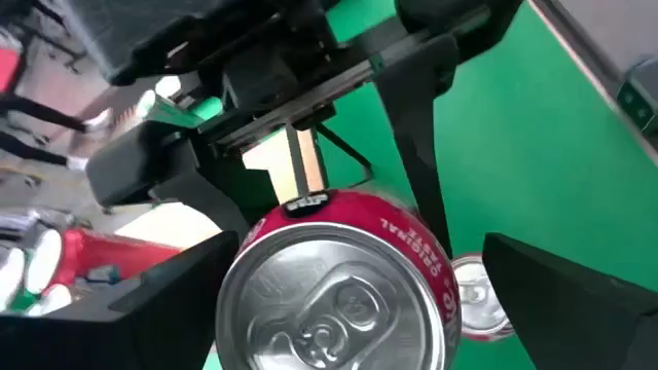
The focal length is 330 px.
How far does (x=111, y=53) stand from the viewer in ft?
0.26

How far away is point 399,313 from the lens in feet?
0.25

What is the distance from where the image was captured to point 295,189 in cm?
32.3

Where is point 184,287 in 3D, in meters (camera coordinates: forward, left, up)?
(0.074, 0.033, -0.022)

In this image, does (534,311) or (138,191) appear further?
(138,191)

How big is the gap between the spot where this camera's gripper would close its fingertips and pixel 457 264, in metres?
0.17

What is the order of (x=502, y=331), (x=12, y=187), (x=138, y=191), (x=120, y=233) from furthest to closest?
(x=12, y=187), (x=120, y=233), (x=502, y=331), (x=138, y=191)

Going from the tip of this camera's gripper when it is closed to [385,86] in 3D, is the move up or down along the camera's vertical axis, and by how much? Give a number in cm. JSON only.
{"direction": "up", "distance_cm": 5.2}

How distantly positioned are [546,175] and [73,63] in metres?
4.95

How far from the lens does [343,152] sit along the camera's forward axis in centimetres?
49.3

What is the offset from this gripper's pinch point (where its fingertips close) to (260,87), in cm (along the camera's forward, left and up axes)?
(0.7, 3.5, 5.4)

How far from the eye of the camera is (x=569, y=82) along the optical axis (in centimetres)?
36.4

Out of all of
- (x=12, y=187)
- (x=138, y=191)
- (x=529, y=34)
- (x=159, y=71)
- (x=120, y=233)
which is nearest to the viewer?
(x=159, y=71)

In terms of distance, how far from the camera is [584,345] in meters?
0.07

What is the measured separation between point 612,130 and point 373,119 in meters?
0.27

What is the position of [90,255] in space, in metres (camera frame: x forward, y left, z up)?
(0.301, 0.220, -0.061)

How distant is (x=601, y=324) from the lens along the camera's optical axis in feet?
0.21

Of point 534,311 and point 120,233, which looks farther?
point 120,233

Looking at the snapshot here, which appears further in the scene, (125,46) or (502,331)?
(502,331)

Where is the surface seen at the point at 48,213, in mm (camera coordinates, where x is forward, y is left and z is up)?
(2986, 2570, -228)

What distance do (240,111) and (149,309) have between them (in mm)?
88

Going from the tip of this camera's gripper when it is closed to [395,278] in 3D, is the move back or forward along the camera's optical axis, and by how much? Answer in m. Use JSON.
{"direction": "back", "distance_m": 0.034}

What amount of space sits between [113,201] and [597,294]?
6.28 inches

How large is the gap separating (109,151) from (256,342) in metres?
0.10

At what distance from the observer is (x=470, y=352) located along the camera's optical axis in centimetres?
33.0

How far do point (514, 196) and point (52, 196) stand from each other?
12.716 feet

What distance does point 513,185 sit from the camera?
362 mm
